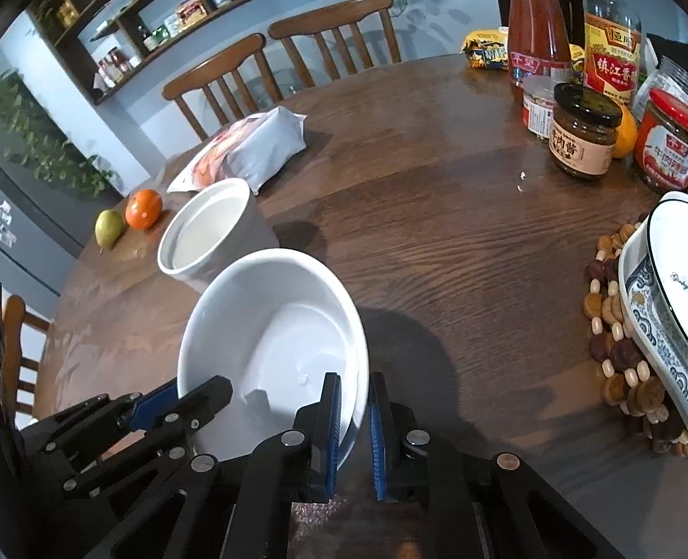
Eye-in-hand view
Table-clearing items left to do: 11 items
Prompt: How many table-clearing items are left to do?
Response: There are 11 items left to do.

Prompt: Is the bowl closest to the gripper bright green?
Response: No, it's white.

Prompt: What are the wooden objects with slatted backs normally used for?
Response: They are chairs, which are used for sitting on.

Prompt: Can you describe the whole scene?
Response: A black gripper with blue pads reaches over a dark wooden dining table, next to a white bowl and another white container. Fruit and a plastic package sit further back, with jars and bottles grouped on the right. Wooden chairs, a wall shelf and a trailing green plant are in the background.

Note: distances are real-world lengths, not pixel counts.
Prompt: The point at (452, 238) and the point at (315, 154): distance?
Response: The distance is about 187mm.

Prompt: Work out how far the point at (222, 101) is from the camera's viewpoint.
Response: The camera is 941mm from the point at (222, 101).

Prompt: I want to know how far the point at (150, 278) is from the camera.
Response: Its depth is about 290mm.

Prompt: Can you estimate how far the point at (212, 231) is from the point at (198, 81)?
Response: About 1025mm apart.

